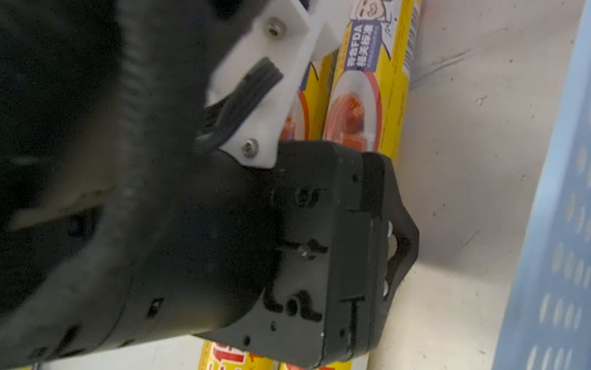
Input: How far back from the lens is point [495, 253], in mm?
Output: 210 millimetres, roughly.
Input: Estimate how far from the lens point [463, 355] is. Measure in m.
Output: It's 0.207 metres away.
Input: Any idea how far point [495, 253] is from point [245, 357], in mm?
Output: It comes to 133 millimetres.
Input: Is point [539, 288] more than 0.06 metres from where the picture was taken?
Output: Yes
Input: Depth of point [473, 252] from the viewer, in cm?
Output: Approximately 21.7 centimetres.
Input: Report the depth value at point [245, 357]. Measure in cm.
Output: Approximately 24.9 centimetres.
